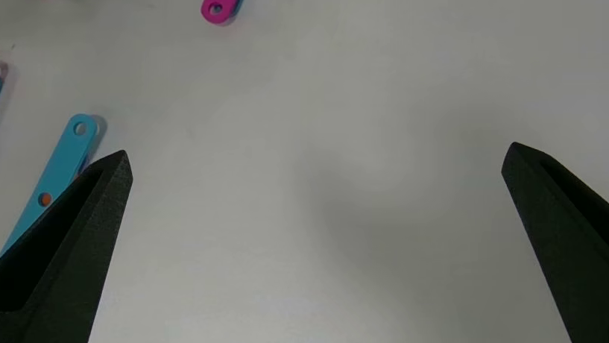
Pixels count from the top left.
Can you estimate how far the spot at pixel (372, 34) is from the spot at pixel (284, 286) in cm?
approx 16.6 cm

Need depth of the spot at pixel (57, 159) from the camera. Answer in cm.
Depth: 30.0 cm.

How far is the spot at pixel (57, 159) from the spot at pixel (84, 142) in cm?
About 2.0 cm apart.

Distance between the spot at pixel (205, 197) and the spot at pixel (254, 102) please
Answer in cm.
Roughly 6.8 cm.

